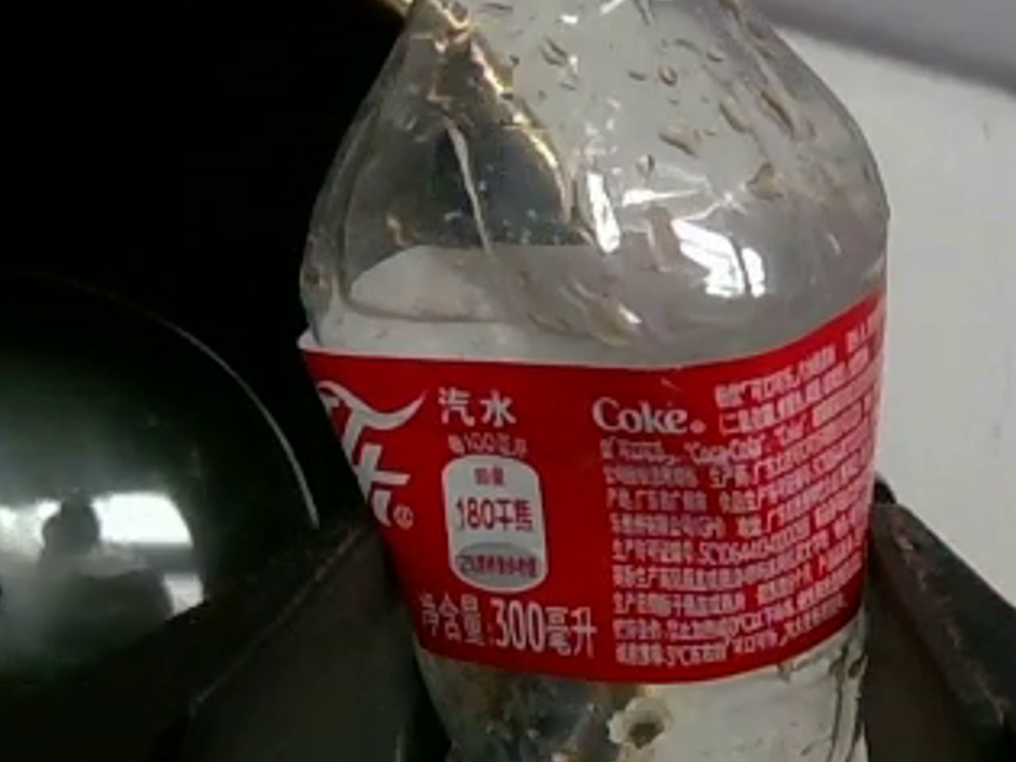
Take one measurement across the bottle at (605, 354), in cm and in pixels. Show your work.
True size ≈ 5.4 cm
Opposite edges: (307, 353), (878, 355)
Size in pixels = √((878 - 307)² + (355 - 353)²) = 571 px
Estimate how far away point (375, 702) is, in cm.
12.4
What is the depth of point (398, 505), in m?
0.123
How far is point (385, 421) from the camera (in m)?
0.119
